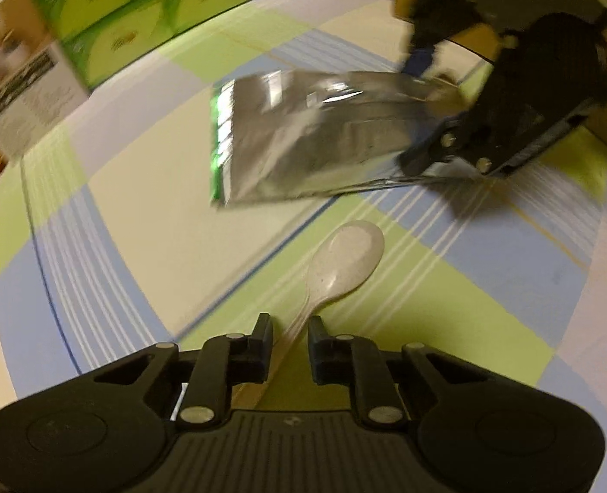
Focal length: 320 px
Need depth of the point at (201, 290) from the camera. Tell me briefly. The point at (201, 290) sits about 18.5 cm away.
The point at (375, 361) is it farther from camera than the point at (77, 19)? No
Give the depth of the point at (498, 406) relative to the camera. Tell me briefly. 5.7 cm or so.
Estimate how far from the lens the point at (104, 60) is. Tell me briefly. Around 28.2 cm.
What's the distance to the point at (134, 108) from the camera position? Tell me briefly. About 27.0 cm.
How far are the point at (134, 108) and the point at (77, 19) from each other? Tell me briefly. 14.4 cm or so.
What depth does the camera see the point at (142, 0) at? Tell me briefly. The point at (142, 0) sits about 26.0 cm away.
